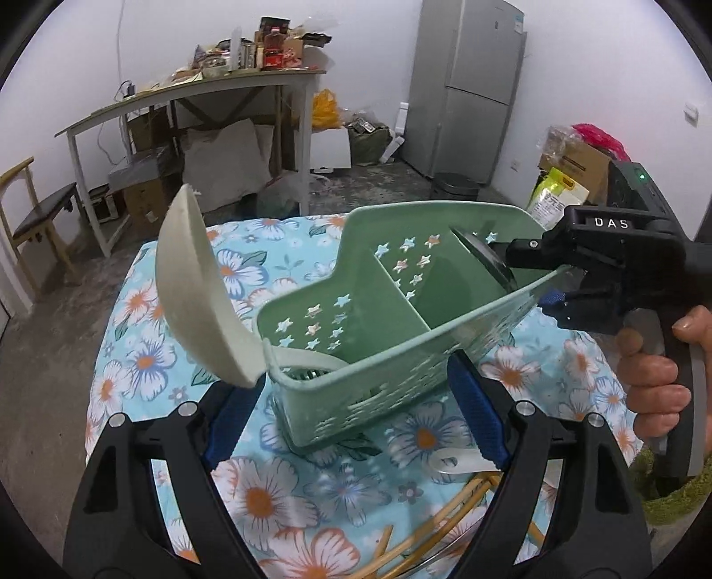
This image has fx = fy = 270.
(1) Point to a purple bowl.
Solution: Not in the image
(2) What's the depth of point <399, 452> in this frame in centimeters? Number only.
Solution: 17.3
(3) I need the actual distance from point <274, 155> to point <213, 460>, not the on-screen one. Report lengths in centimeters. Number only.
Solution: 169.1
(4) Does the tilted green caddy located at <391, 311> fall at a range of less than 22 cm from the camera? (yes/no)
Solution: Yes
